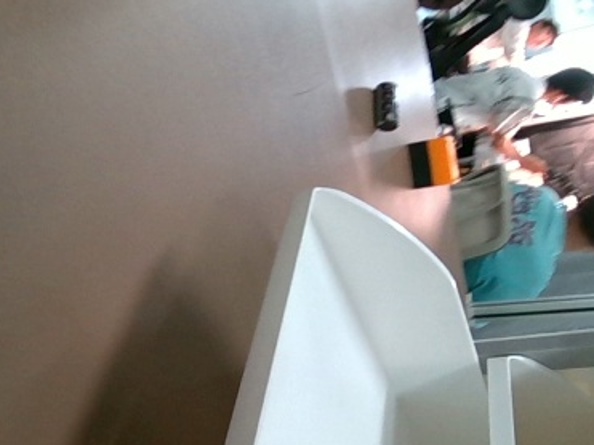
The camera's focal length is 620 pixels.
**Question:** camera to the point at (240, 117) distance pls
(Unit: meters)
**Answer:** 0.451

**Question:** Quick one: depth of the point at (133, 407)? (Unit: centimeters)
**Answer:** 28.6

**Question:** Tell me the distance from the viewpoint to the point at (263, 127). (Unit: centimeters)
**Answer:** 48.8

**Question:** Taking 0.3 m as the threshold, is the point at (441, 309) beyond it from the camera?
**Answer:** yes

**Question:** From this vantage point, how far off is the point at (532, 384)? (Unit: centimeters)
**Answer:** 37.2

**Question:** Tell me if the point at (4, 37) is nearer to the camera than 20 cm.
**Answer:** no

